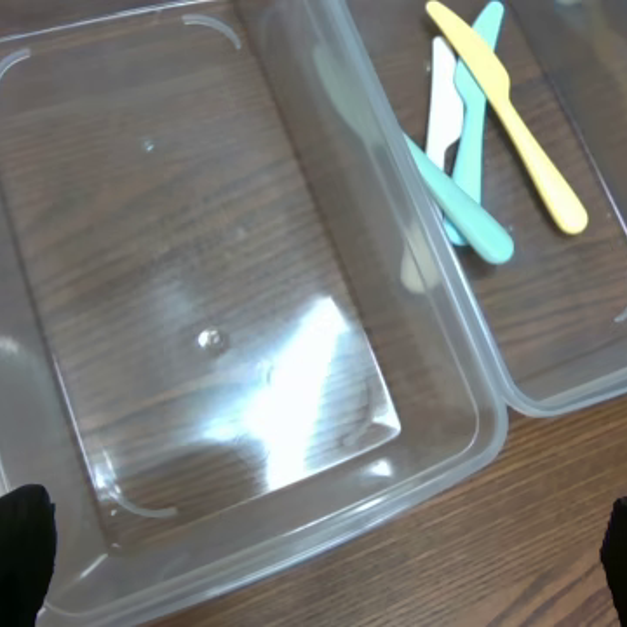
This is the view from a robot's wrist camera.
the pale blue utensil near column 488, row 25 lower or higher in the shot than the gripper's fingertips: Higher
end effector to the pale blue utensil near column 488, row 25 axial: 13.5 inches
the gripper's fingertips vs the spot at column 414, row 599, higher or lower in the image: Higher
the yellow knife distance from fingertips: 11.9 inches
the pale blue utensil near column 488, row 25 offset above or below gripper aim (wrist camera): Up 3.2 inches
